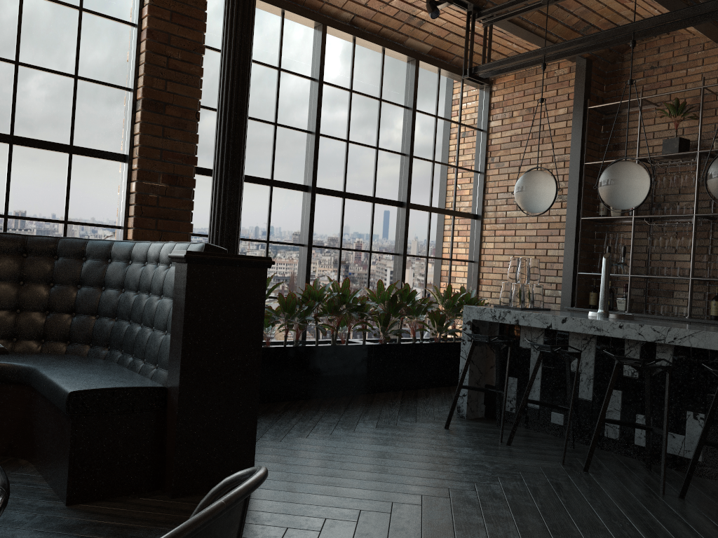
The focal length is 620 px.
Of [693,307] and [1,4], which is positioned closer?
[1,4]

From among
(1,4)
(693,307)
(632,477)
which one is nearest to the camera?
(632,477)

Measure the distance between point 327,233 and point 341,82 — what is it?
1.50 metres

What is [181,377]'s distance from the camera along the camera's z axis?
289 cm

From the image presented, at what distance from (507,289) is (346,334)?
6.18 feet

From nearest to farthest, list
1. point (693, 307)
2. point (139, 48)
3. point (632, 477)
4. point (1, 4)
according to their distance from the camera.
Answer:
point (632, 477) < point (1, 4) < point (139, 48) < point (693, 307)

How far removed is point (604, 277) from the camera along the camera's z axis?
4.46 metres

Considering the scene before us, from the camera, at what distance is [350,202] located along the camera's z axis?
6.24m

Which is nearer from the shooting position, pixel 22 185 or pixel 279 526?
pixel 279 526

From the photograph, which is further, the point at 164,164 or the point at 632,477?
the point at 164,164

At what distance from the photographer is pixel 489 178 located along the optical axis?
738 cm

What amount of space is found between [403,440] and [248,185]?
8.67 ft

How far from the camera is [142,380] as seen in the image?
3078mm

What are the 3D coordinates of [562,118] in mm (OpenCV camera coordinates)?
(2172, -1611, 6630)

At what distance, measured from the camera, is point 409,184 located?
663 centimetres

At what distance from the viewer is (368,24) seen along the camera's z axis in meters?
6.12

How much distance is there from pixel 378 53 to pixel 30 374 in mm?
4627

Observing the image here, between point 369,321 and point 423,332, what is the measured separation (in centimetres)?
79

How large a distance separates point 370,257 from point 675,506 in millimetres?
3780

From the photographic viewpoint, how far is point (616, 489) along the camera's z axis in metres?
3.45

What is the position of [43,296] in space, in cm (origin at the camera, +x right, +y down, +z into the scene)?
(-193, 17, 381)

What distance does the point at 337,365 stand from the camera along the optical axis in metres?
5.47

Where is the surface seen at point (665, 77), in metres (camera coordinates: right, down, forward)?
(3.06, -1.92, 6.21)
